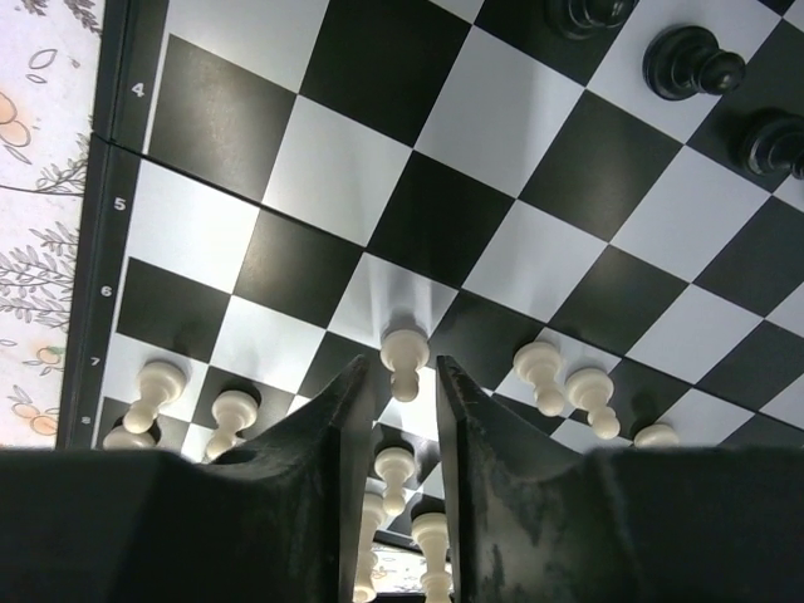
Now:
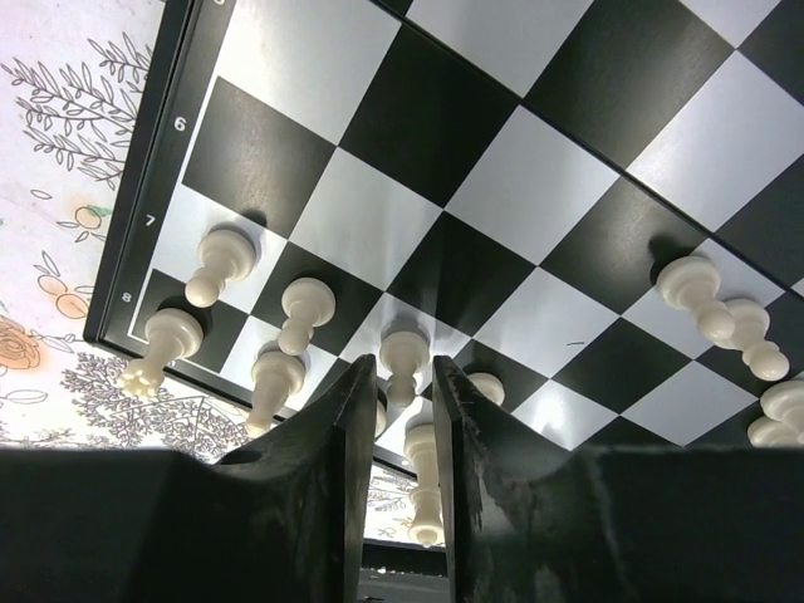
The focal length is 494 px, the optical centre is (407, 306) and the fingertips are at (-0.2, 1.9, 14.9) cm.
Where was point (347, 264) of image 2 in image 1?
[261, 375]
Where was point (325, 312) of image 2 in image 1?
[248, 418]
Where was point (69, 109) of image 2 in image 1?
[22, 279]
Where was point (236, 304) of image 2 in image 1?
[178, 416]
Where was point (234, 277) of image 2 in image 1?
[167, 400]
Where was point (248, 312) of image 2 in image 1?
[189, 421]
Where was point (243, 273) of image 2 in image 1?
[175, 395]
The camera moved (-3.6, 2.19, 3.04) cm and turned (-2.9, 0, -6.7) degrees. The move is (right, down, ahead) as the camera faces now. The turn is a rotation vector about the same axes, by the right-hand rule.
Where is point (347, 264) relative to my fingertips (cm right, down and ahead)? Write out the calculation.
In image 1: (261, 375)
Lens distortion: small
Corrected for the turn = (261, 375) rotated by (2.9, 0, 6.7) degrees = (256, 332)
Shift in x = 256 − 347 = -91 px
Pixels from centre = 256 − 407 = -151 px
Depth = (focal length × move right − pixels from centre × move ahead) / shift = (494 × (-3.6) − (-151) × 3.04) / (-91) = (-1778.4 − (-459.04)) / (-91) = -1319.36 / (-91) = 14.5 cm
Right of the camera = (x − centre x) × depth / focal length = (347 − 407) × 14.5 / 494 = -1.8 cm
Down from the camera = (y − centre y) × depth / focal length = (264 − 306) × 14.5 / 494 = -1.2 cm
Offset = (right, down, depth) − fingertips = (-1.8, -1.2, 14.5) − (-0.2, 1.9, 14.9) = (-1.6, -3.1, -0.4) cm
Is that point where the fingertips would close? no
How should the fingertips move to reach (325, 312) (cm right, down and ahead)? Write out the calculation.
In image 1: (248, 418)
Lens distortion: small
Corrected for the turn = (248, 418) rotated by (2.9, 0, 6.7) degrees = (239, 373)
Shift in x = 239 − 325 = -86 px
Pixels from centre = 239 − 407 = -168 px
Depth = (focal length × move right − pixels from centre × move ahead) / shift = (494 × (-3.6) − (-168) × 3.04) / (-86) = (-1778.4 − (-510.72)) / (-86) = -1267.68 / (-86) = 14.7 cm
Right of the camera = (x − centre x) × depth / focal length = (325 − 407) × 14.7 / 494 = -2.4 cm
Down from the camera = (y − centre y) × depth / focal length = (312 − 306) × 14.7 / 494 = 0.2 cm
Offset = (right, down, depth) − fingertips = (-2.4, 0.2, 14.7) − (-0.2, 1.9, 14.9) = (-2.2, -1.7, -0.2) cm
Is that point where the fingertips would close? maybe
